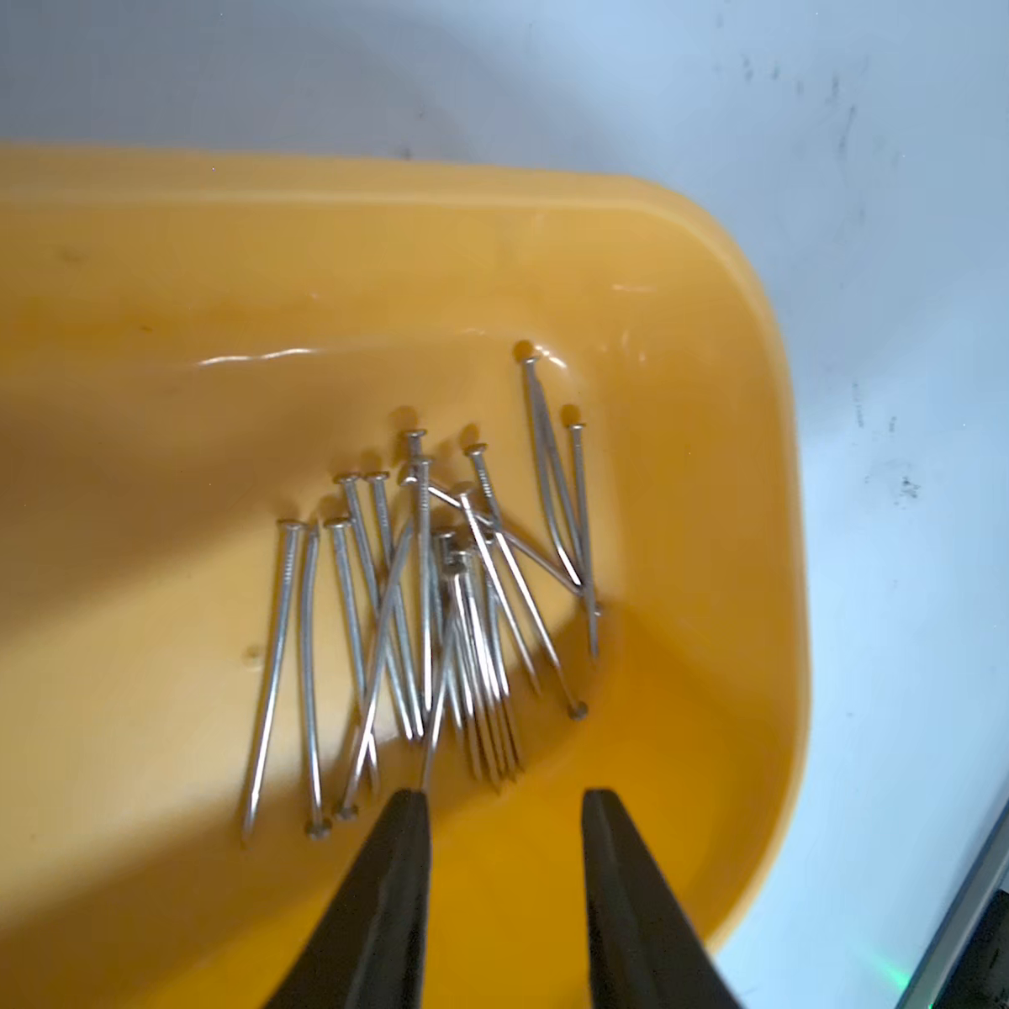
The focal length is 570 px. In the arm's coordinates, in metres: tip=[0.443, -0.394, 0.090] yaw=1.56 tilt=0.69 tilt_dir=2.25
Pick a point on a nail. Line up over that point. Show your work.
Nail: pixel (289, 527)
Going straight down, the gripper lands at: (378, 684)
Offset right in the picture ≈ -0.022 m
Offset up in the picture ≈ 0.041 m
Picture right, in the arm's axes = (cos(yaw), sin(yaw)) = (cos(1.56), sin(1.56)) = (0.011, 1.000)
Picture up, in the arm's axes = (-sin(yaw), cos(yaw)) = (-1.000, 0.011)
Move = offset right · picture right + offset up · picture up = -0.022 · (0.011, 1.000) + 0.041 · (-1.000, 0.011) = (-0.041, -0.022) m
Target = tip + move = (0.443, -0.394) + (-0.041, -0.022) = (0.402, -0.416) m
Distance to move = √((-0.041)² + (-0.022)²) = 0.047 m
Lined up to begin with (within 0.02 m)? 0.047 ≥ 0.02, so no
